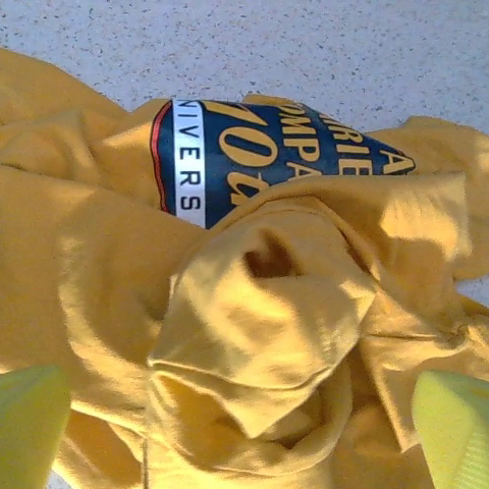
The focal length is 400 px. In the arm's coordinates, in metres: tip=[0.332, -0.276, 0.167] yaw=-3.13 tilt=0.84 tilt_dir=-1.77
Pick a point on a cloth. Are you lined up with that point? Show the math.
Cloth: at (241, 331)
Where the gripper would land if lowered straight down: (212, 388)
Error right in the image: about 0.005 m
Error up in the image: about 0.017 m
Image right, in the arm's axes = (cos(yaw), sin(yaw)) = (cos(-3.13), sin(-3.13)) = (-1.000, -0.012)
Image up, in the arm's axes = (-sin(yaw), cos(yaw)) = (0.012, -1.000)
Move = error right * image right + error up * image up = 0.005 * (-1.000, -0.012) + 0.017 * (0.012, -1.000) = (-0.005, -0.017) m
New position = tip + move = (0.332, -0.276) + (-0.005, -0.017) = (0.327, -0.293) m
Length of the move = sqrt((-0.005)^2 + (-0.017)^2) = 0.018 m
Lined up (within 0.02 m)? 0.018 < 0.02, so yes
